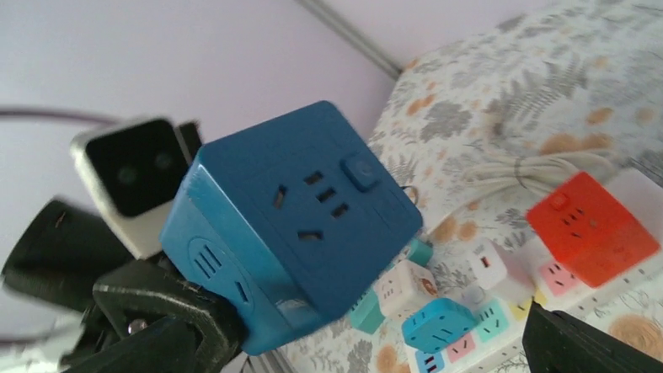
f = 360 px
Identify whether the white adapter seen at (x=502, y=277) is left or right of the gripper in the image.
right
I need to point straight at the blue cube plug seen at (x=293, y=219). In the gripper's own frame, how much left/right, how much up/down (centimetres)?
2 centimetres left; 3 centimetres up
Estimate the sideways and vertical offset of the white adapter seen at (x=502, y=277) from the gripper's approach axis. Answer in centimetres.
12 centimetres right; 12 centimetres down
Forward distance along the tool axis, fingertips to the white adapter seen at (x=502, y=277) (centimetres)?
19 centimetres
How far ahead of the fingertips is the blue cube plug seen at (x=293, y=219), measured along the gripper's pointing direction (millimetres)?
15 millimetres
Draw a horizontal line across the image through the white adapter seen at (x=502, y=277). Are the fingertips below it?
yes
